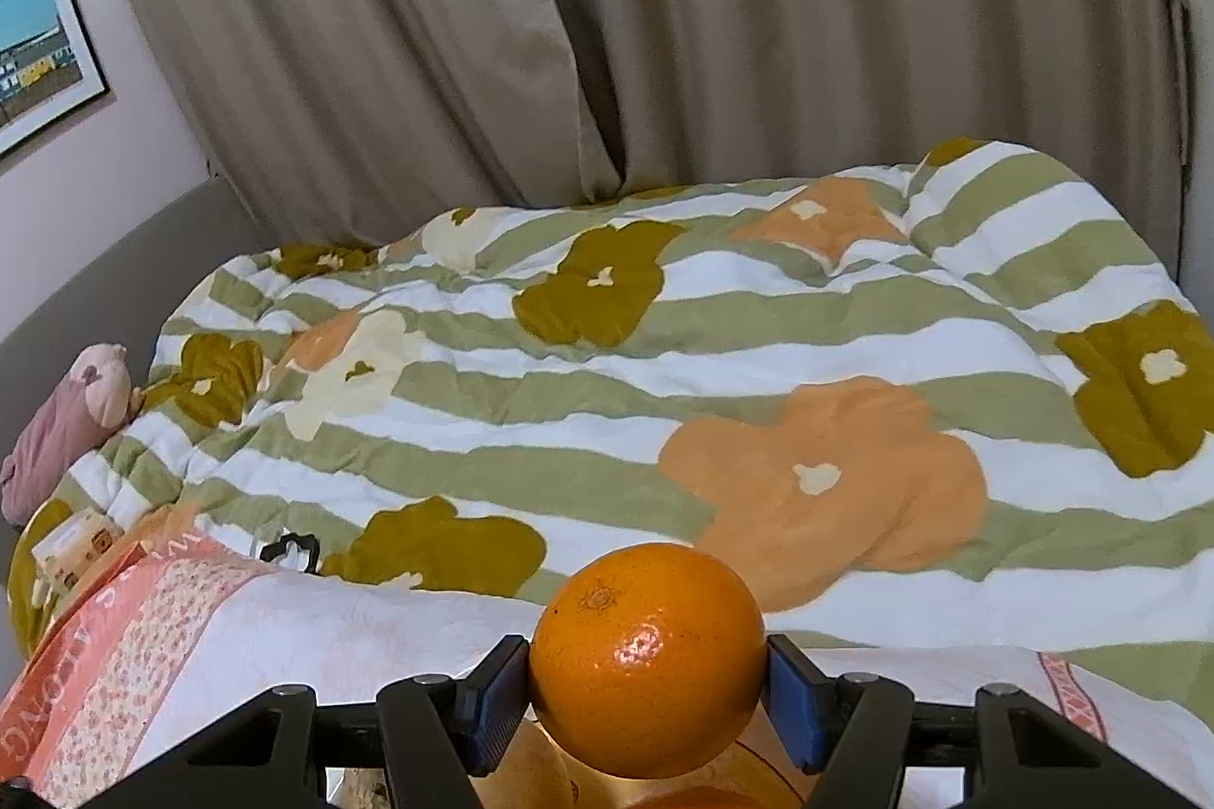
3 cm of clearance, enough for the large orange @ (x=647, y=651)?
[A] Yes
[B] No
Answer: B
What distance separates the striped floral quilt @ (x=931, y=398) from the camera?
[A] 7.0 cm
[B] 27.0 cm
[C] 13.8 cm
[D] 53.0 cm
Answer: D
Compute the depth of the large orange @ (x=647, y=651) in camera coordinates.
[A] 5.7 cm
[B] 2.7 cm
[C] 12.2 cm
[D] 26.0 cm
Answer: C
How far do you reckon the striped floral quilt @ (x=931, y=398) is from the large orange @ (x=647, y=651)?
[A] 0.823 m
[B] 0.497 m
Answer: B
